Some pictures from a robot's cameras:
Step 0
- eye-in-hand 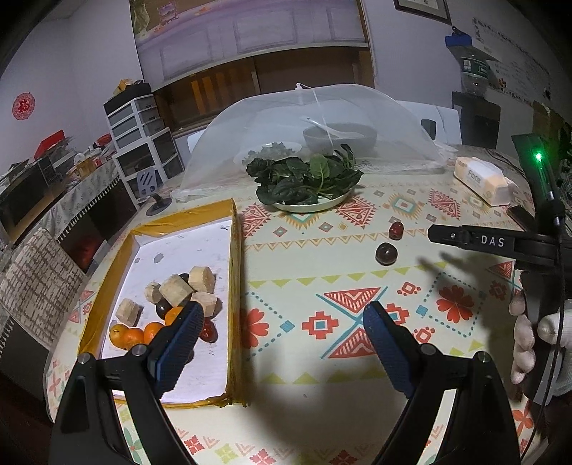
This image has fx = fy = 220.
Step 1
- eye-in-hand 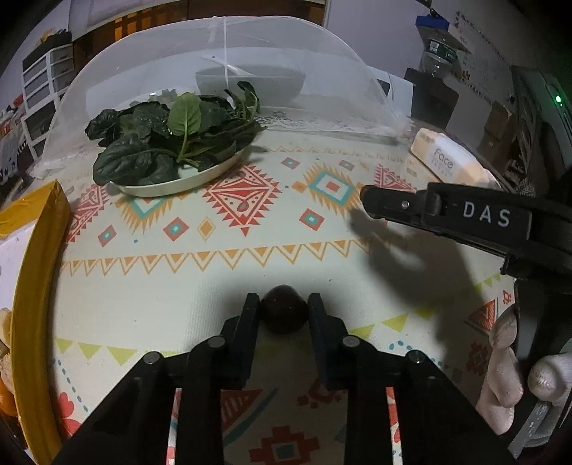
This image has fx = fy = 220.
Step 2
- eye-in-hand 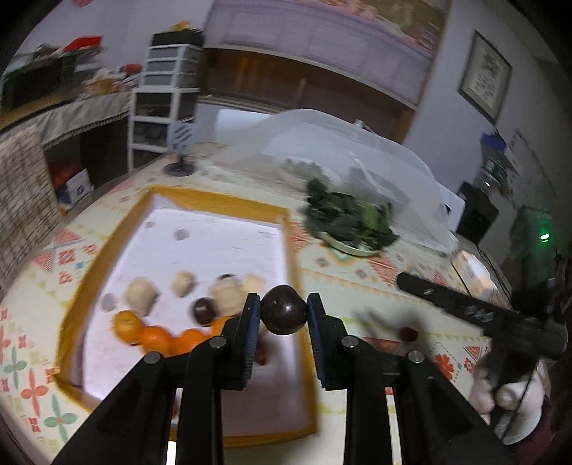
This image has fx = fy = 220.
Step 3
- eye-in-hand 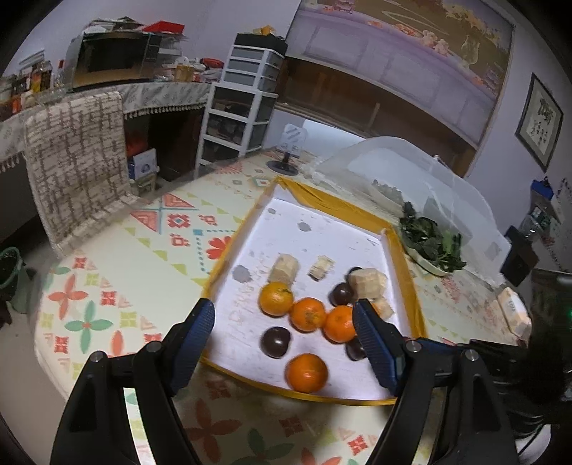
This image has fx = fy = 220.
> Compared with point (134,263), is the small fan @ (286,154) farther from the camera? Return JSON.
{"result": true}
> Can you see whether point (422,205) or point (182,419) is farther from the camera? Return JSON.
{"result": "point (422,205)"}
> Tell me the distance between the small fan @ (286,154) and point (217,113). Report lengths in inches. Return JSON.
{"result_in": 43.5}
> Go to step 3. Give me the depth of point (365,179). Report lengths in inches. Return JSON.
{"result_in": 20.9}
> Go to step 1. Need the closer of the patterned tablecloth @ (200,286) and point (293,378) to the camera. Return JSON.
{"result": "point (293,378)"}
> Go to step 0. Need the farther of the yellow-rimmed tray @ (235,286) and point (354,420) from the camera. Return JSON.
{"result": "yellow-rimmed tray @ (235,286)"}
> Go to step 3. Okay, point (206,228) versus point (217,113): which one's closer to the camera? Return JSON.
{"result": "point (206,228)"}
